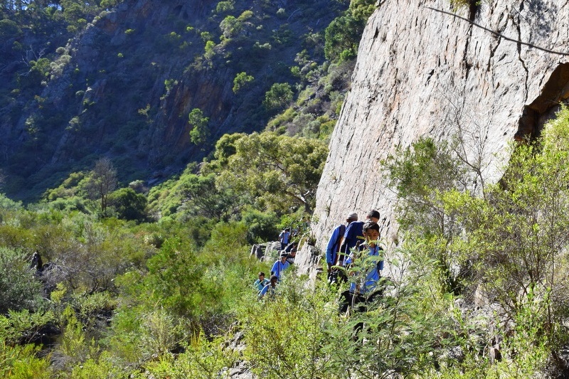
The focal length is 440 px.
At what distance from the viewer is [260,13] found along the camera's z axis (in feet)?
219

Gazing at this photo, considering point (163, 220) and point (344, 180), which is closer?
point (344, 180)

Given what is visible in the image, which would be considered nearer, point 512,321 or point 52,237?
point 512,321

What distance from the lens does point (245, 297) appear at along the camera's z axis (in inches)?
197

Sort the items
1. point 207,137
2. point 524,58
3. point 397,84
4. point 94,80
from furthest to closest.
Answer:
point 94,80 > point 207,137 > point 397,84 > point 524,58

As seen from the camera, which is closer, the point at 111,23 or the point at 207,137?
the point at 207,137

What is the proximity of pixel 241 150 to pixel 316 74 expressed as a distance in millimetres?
30642

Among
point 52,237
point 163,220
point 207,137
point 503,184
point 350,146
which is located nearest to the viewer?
point 503,184

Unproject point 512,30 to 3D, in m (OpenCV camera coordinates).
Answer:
(3.41, -2.38, 6.59)

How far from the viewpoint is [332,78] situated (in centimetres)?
4219

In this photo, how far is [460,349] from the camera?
3701mm

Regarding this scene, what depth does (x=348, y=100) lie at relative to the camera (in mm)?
14094

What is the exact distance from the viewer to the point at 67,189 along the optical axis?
49.4 metres

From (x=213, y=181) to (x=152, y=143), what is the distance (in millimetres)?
27933

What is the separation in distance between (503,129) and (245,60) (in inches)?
2134

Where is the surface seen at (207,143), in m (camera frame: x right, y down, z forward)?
(-9.16, -5.49, 52.28)

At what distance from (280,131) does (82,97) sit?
39.7 meters

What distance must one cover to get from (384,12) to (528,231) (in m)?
10.9

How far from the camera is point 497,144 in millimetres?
5992

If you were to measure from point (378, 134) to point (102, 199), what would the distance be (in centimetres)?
3297

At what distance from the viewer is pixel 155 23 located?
242 feet

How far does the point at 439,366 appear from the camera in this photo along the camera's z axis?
3.52 m

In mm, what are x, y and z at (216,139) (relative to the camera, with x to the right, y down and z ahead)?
(-7927, -5893, 51406)
